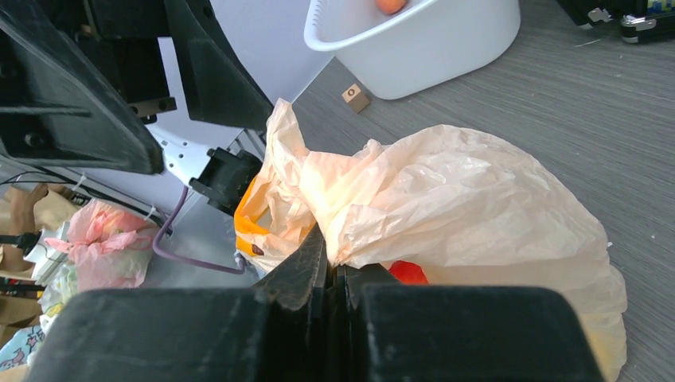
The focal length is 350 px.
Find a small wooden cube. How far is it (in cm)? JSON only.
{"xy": [355, 97], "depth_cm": 55.4}
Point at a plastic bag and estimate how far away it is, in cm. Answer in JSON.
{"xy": [108, 246], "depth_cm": 69.9}
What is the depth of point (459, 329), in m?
0.032
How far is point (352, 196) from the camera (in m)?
0.106
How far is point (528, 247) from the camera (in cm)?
11.0
